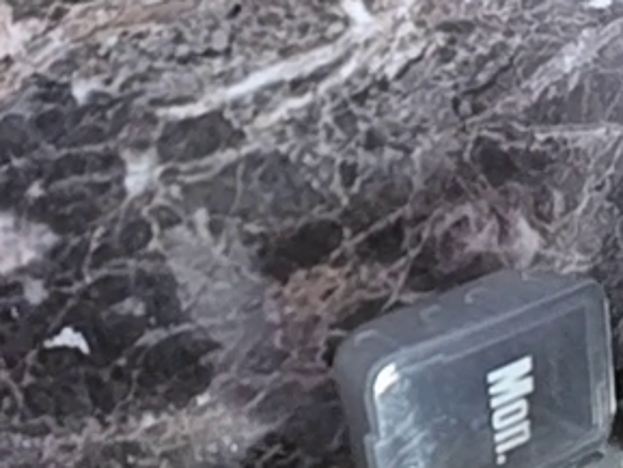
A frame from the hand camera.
**Question:** Check whether the distance from the camera to point column 565, row 35 exceeds 20 centimetres. (yes/no)
**Answer:** No

**Question:** Depth reading at point column 76, row 378? Use cm. Just the number.
**Answer:** 9.9

**Question:** how far away is point column 356, row 26 from the camera in this shot
Use cm. Just the number.
**Answer:** 10.7

**Question:** Depth estimate for point column 322, row 341, please. Use cm. Just the number.
**Answer:** 11.1

**Question:** What is the depth value of point column 285, row 456? Use cm. Just the number.
**Answer:** 11.2

